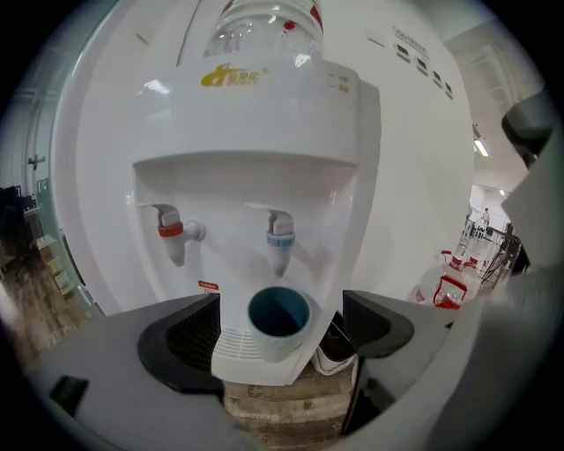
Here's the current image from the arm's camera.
(1) camera to the spot at pixel (230, 303) longer than camera to the spot at pixel (285, 266)?
Solution: yes
(2) Please report the distance between the lens and the spot at pixel (308, 219). A rough figure will do.
Solution: around 15 cm
(3) The spot at pixel (337, 174) is how far from the camera? A rough figure will do.
Solution: around 13 cm
